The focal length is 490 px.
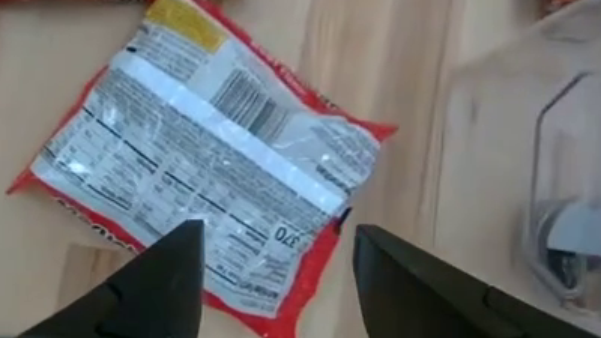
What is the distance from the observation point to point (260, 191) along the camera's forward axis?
192 millimetres

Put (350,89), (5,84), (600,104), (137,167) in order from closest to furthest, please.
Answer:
(137,167) → (5,84) → (350,89) → (600,104)

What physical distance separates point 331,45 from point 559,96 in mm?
140

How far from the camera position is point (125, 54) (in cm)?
18.8

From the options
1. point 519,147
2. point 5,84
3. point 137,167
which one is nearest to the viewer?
point 137,167

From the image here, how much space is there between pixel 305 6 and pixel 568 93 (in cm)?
16.3

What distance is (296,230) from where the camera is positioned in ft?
0.662

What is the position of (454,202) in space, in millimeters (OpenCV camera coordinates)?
(80, 17, 271)

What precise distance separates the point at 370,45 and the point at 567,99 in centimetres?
12.5

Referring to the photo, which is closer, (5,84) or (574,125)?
(5,84)

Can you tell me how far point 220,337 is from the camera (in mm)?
225

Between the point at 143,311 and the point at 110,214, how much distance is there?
5.12 inches

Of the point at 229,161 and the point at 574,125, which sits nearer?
the point at 229,161

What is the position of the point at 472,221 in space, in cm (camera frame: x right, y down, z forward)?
(9.0, 2.8, 27.4)

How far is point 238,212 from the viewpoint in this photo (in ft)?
0.623

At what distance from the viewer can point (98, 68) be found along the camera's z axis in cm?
21.2

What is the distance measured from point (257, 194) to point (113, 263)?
0.076 metres

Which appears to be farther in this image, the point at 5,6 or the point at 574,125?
the point at 574,125

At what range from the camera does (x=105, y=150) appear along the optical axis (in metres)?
0.179

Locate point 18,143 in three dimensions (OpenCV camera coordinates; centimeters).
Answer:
(-12.3, -1.1, 19.9)

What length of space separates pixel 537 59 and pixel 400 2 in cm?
8.9

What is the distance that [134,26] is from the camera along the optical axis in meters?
0.219

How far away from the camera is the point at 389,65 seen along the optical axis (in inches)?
10.33
